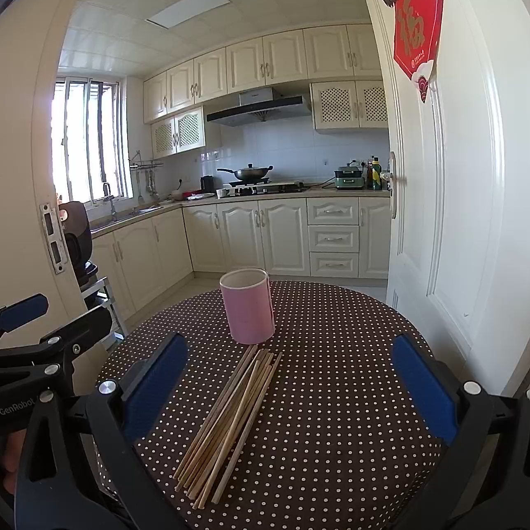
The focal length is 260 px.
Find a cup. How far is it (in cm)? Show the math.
Location: (247, 306)
Edge pixels: (225, 310), (272, 303)
Size in pixels = sqrt((272 - 225)^2 + (310 - 303)^2) = 48 px
True size: about 7.6 cm
Depth = focal length * true size / size in pixels = 260 * 7.6 / 48 = 41.2 cm
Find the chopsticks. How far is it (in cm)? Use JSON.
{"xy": [230, 419], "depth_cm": 25.1}
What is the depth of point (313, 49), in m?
1.52
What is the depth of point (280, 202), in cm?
196.5
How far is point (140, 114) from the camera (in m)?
2.04
